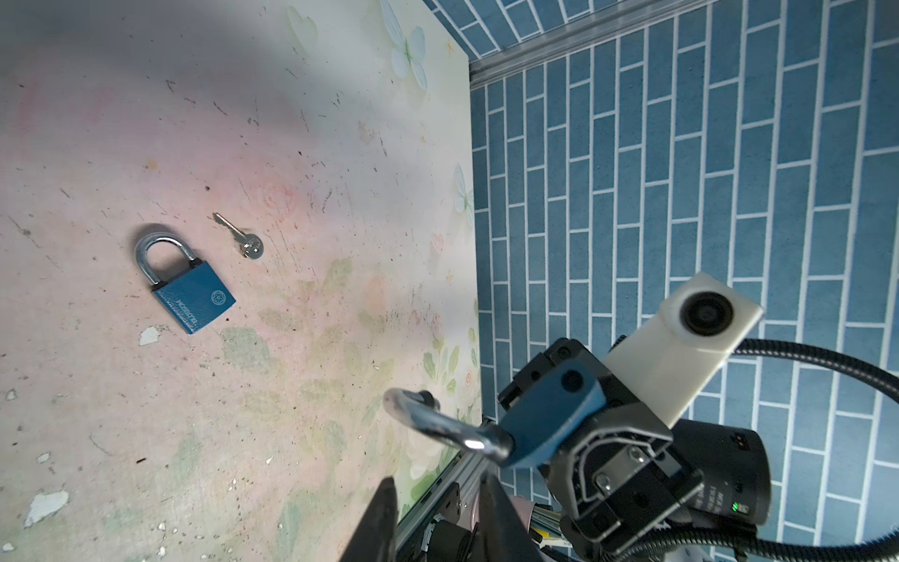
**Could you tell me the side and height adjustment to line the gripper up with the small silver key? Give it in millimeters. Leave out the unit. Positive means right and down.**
[-150, -16]

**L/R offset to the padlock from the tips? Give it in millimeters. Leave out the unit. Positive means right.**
-166

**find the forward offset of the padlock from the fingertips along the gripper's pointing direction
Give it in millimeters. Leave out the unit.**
140

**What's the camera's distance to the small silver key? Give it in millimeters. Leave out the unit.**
260

